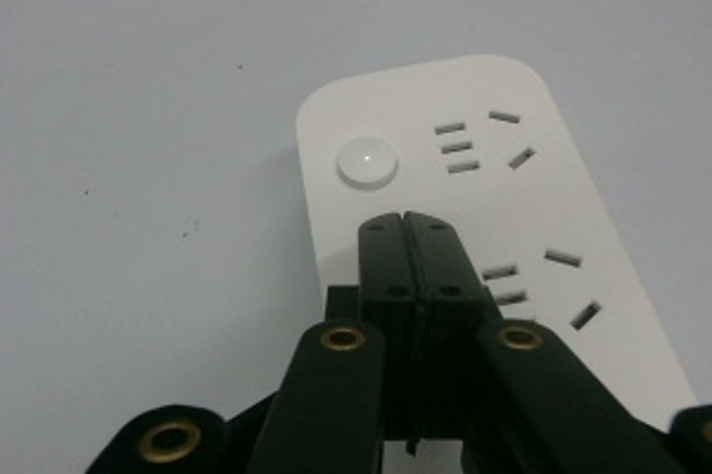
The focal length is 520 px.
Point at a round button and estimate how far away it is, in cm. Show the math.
Pixel: (366, 162)
Endpoints: (338, 163), (397, 163)
Apparent span = 397 - 338 = 59 px
Physical span ≈ 1.5 cm
Depth = focal length · physical span / apparent span = 520 · 1.5 / 59 = 13.2 cm
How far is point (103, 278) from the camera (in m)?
0.155
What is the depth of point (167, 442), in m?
0.061
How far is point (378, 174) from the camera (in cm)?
12.5
